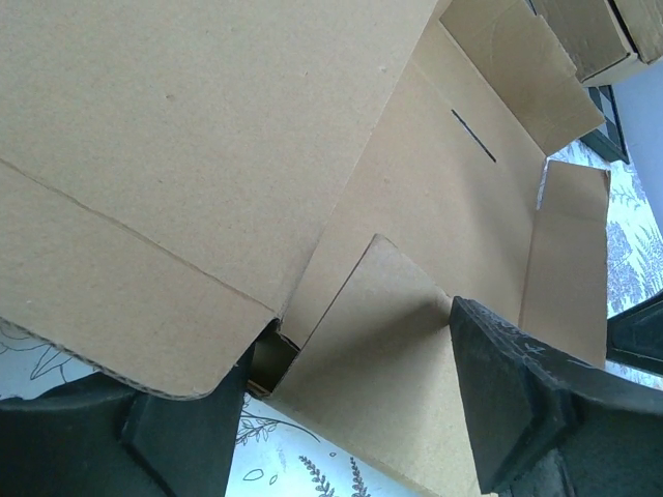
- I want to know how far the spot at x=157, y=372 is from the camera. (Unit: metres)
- about 0.081m
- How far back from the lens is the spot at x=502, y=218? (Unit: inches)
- about 13.5in
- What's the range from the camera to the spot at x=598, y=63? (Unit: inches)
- about 17.3in
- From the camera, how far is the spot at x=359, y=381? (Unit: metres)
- about 0.137m
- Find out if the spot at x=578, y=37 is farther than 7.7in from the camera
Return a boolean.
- true
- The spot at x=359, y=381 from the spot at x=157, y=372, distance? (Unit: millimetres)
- about 71mm
